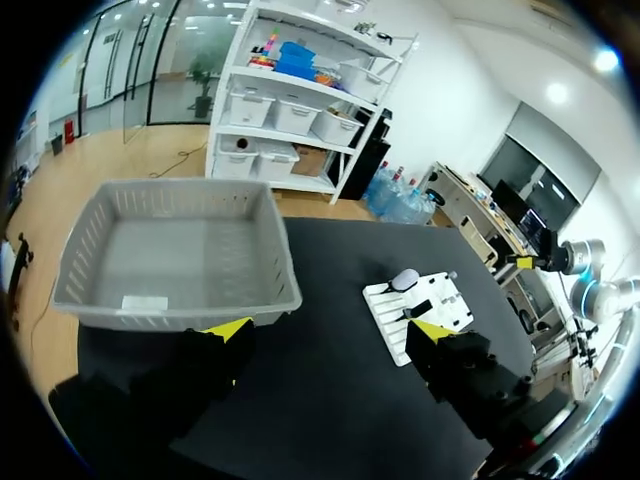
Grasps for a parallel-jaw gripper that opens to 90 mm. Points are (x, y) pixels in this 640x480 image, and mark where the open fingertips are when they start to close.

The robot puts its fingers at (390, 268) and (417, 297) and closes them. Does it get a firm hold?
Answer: Yes

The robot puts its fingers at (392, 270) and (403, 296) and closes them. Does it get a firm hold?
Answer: Yes

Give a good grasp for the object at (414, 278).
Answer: [[397, 271], [408, 295]]

